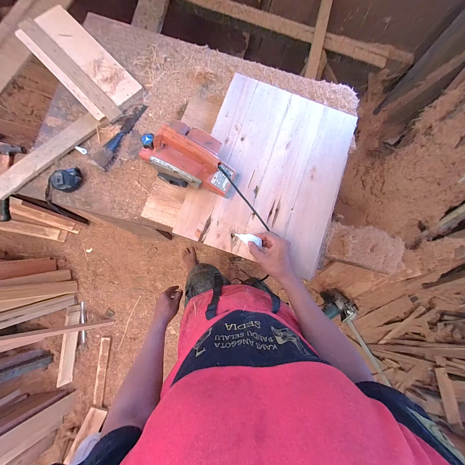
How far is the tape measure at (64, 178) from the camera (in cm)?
53.6
